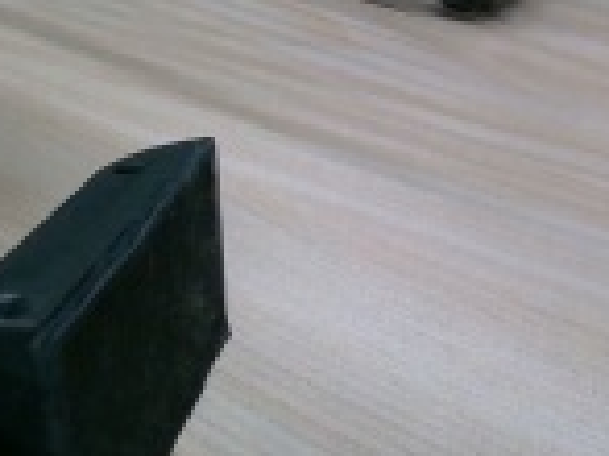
Which is more close to camera, pixel (x=594, y=337) or pixel (x=225, y=76)? Answer in a sentence. -> When pixel (x=594, y=337) and pixel (x=225, y=76) are compared by distance to the camera, the closer is pixel (x=594, y=337).
If you stretched a string from pixel (x=14, y=424) straight to pixel (x=225, y=76), how long would it be? Answer in a sentence. -> The segment joining pixel (x=14, y=424) and pixel (x=225, y=76) has a length of 16.4 centimetres.
Tell me: pixel (x=14, y=424) or pixel (x=412, y=31), which is nearer the camera? Answer in a sentence. -> Of pixel (x=412, y=31) and pixel (x=14, y=424), the one nearer the lens is pixel (x=14, y=424).
Need depth of pixel (x=51, y=163) from the camera. Answer in a sentence. -> The range from the camera to pixel (x=51, y=163) is 21.2 centimetres.
is pixel (x=416, y=337) more distant from the lens than pixel (x=540, y=97) -> No
distance pixel (x=416, y=337) and pixel (x=412, y=31)
Answer in a sentence. -> The real-world distance between pixel (x=416, y=337) and pixel (x=412, y=31) is approximately 9.3 centimetres.
Now find how far pixel (x=594, y=337) is from pixel (x=540, y=97). Answer in a sentence. -> The real-world distance between pixel (x=540, y=97) and pixel (x=594, y=337) is approximately 6.7 centimetres.
